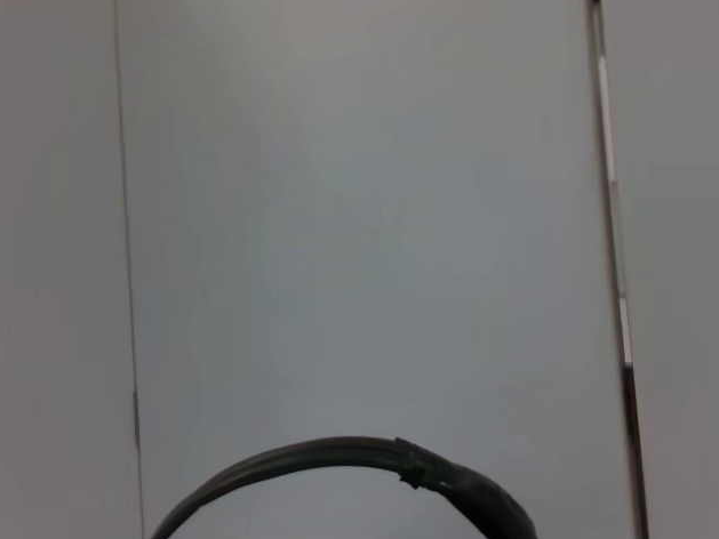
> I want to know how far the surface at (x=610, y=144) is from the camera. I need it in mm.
About 411 millimetres
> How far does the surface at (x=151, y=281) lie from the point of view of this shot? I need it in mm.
About 583 millimetres
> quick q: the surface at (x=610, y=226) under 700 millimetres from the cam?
Yes
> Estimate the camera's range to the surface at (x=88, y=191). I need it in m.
About 0.619 metres
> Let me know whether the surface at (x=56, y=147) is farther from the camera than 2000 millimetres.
No
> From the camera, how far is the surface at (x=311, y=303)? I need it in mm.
About 508 millimetres
